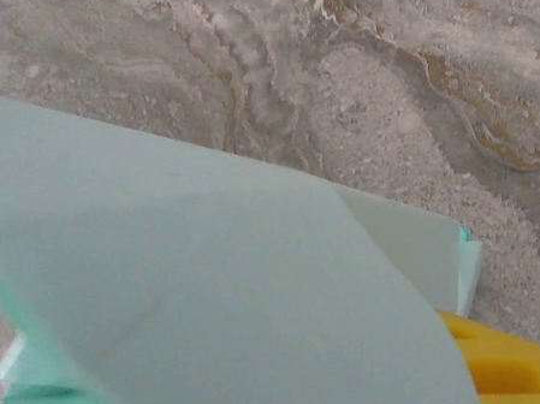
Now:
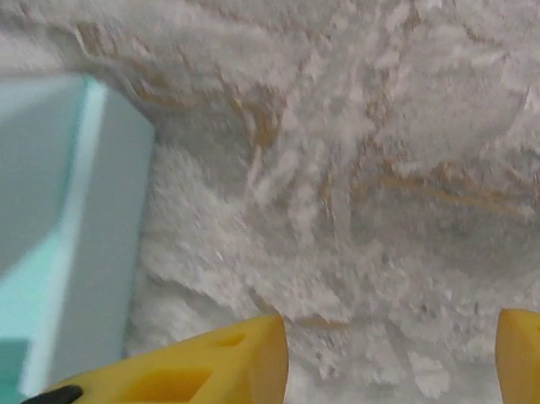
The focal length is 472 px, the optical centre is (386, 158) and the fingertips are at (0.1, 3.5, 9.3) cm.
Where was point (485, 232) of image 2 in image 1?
out of view
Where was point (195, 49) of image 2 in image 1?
out of view
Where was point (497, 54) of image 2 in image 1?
out of view
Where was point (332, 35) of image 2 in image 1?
out of view
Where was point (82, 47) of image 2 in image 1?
[428, 78]
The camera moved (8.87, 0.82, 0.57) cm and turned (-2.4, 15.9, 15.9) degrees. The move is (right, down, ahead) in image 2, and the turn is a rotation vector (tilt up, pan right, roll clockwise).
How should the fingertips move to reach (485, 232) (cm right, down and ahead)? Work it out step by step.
In image 1: out of view, so can't triangulate
Estimated depth: about 17.6 cm
Right of the camera = (x - centre x) * depth / focal length = (485 - 386) * 17.6 / 472 = 3.7 cm
Down from the camera = (y - centre y) * depth / focal length = (232 - 158) * 17.6 / 472 = 2.8 cm
Offset = (right, down, depth) - fingertips = (3.7, 2.8, 17.6) - (0.1, 3.5, 9.3) = (3.6, -0.7, 8.3) cm
Between the fingers? no
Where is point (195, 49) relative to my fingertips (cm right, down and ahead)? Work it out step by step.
In image 1: out of view, so can't triangulate
Estimated depth: about 21.5 cm
Right of the camera = (x - centre x) * depth / focal length = (195 - 386) * 21.5 / 472 = -8.7 cm
Down from the camera = (y - centre y) * depth / focal length = (49 - 158) * 21.5 / 472 = -5.0 cm
Offset = (right, down, depth) - fingertips = (-8.7, -5.0, 21.5) - (0.1, 3.5, 9.3) = (-8.8, -8.5, 12.2) cm
Between the fingers? no
